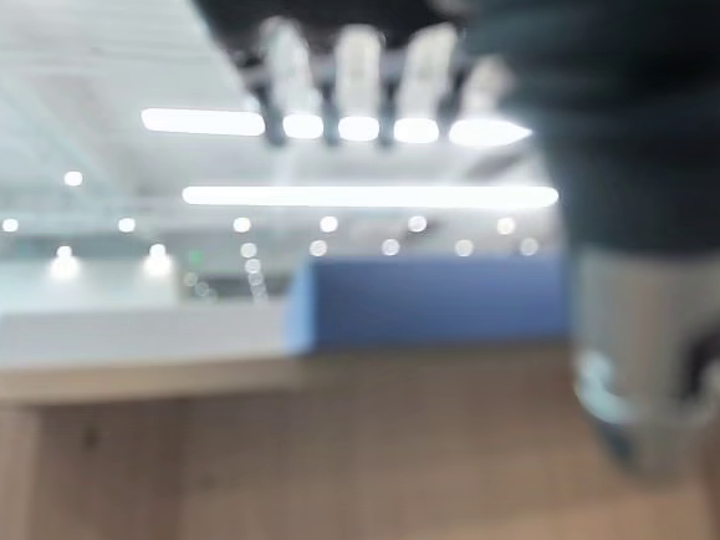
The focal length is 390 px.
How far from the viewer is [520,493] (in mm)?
397

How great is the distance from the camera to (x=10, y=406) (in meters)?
0.157

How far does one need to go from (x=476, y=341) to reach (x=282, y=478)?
284mm

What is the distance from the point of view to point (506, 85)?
0.054m

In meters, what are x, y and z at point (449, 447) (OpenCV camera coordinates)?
(0.093, 0.185, 0.399)

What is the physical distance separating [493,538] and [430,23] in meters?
0.453

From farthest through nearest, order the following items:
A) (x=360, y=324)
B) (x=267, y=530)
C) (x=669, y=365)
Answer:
(x=267, y=530), (x=360, y=324), (x=669, y=365)

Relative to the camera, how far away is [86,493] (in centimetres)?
19.5

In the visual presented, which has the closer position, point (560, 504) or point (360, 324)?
point (360, 324)

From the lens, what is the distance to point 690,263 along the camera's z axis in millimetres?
58

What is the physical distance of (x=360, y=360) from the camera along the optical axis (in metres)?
0.170

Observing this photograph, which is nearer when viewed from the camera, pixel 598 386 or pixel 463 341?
pixel 598 386

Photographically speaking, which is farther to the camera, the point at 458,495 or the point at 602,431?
the point at 458,495

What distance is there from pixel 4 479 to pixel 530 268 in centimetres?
24.5

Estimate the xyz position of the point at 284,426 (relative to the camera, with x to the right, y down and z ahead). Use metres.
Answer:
(-0.076, 0.156, 0.381)

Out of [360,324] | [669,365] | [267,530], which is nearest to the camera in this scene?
[669,365]

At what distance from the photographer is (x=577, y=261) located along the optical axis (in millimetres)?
66

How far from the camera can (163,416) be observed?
31.0 centimetres

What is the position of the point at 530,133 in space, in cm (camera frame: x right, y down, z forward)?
(2.4, -1.9, 5.6)

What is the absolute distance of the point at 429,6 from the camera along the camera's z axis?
3.27 inches

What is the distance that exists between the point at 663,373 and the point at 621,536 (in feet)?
1.547

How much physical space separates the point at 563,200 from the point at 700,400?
52mm
